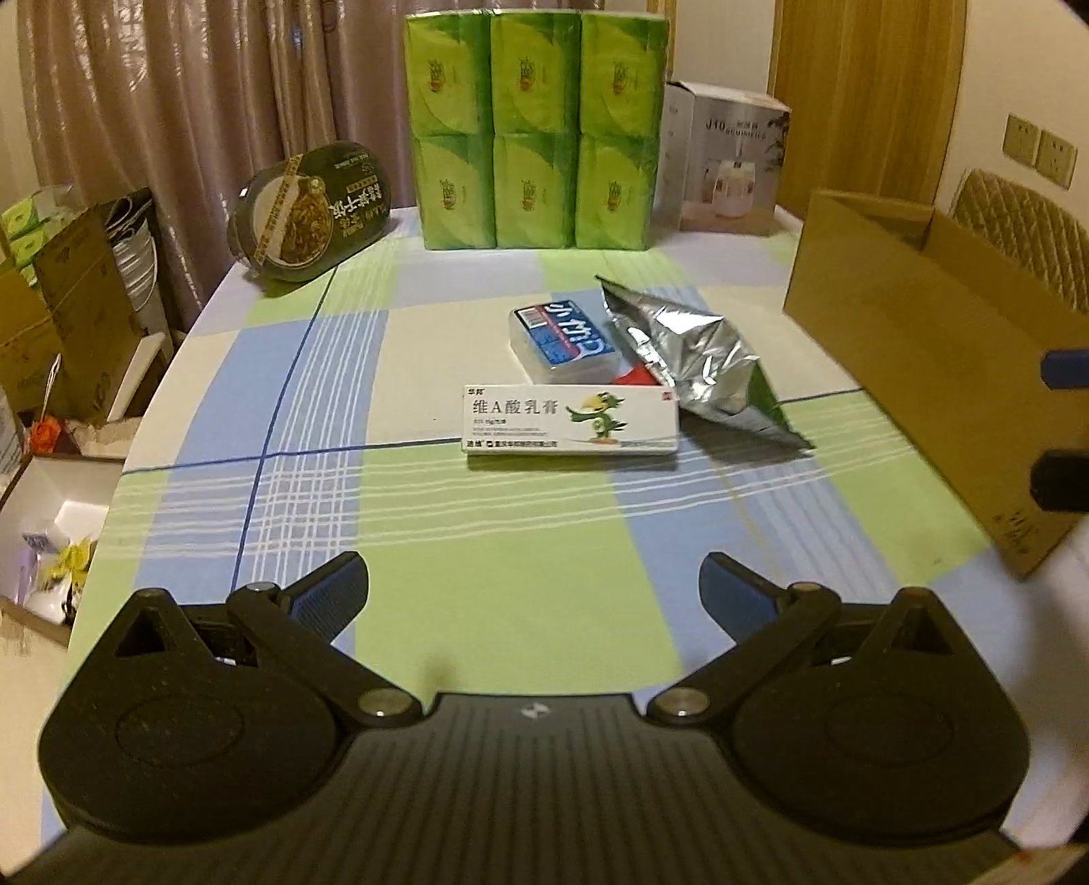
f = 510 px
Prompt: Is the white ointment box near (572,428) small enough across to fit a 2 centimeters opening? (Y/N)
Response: N

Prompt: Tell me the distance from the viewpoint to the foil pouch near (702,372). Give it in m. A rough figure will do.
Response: 0.30 meters

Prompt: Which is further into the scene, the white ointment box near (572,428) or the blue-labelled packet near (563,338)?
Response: the blue-labelled packet

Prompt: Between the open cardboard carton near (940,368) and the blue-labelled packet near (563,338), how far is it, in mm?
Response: 270 millimeters

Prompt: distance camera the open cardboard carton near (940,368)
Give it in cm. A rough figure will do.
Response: 27 centimeters

